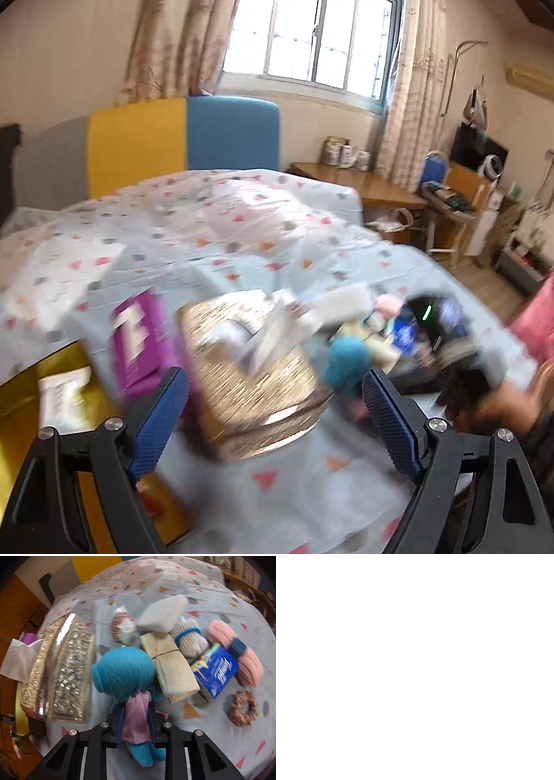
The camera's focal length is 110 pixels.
The scene depth at the blue tissue pack at 215,669 is 10.2 centimeters.
In the real scene, the gold tissue box at 58,666 and the white rolled sock at 190,637 are separated by 17.2 centimeters, point to point.
Between the white rolled sock at 190,637 and the blue plush doll at 124,668, the one closer to the camera is the blue plush doll.
Of the pair the beige folded cloth at 172,666 and the spot at 81,693, the one farther out is the spot at 81,693.
